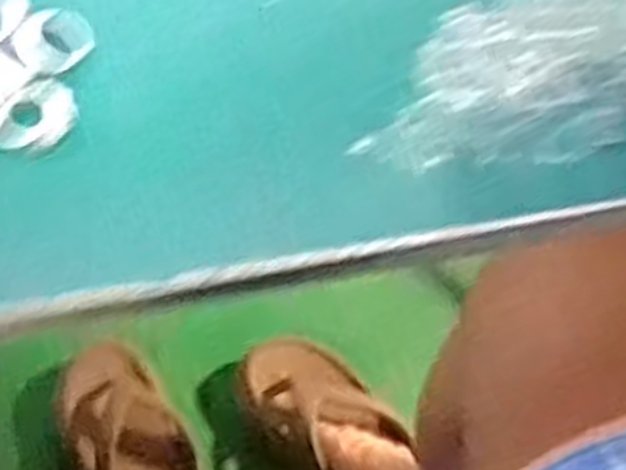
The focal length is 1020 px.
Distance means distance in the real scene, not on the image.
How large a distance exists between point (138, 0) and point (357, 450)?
623 mm

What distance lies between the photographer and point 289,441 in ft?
3.363

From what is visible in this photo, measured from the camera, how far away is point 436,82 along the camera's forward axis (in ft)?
1.317

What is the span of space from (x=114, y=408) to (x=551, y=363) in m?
0.491

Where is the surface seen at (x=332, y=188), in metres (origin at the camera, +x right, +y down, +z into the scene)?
(0.006, -0.016, 0.375)

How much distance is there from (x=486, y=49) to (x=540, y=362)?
234 mm

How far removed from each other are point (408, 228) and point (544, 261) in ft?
0.813

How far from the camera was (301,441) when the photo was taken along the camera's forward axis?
1.018 m

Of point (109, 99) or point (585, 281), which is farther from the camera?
point (585, 281)

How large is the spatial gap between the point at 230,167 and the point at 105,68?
63 mm

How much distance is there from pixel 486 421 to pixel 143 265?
30.5cm

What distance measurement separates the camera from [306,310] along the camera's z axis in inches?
44.69

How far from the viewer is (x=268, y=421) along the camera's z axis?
103.3cm

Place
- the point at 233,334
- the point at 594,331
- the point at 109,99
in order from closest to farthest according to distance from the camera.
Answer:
the point at 109,99 → the point at 594,331 → the point at 233,334

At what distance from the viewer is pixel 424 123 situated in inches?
15.42

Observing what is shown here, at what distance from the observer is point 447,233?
1.223 ft

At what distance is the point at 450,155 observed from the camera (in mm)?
386

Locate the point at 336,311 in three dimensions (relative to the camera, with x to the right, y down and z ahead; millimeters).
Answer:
(22, 83, 1128)

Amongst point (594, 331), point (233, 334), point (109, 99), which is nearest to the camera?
point (109, 99)

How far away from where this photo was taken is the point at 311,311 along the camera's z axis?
113.1 centimetres

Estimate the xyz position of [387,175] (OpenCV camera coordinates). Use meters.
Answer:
(0.024, -0.021, 0.380)

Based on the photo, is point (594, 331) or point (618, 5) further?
point (594, 331)

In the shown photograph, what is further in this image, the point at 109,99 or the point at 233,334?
the point at 233,334
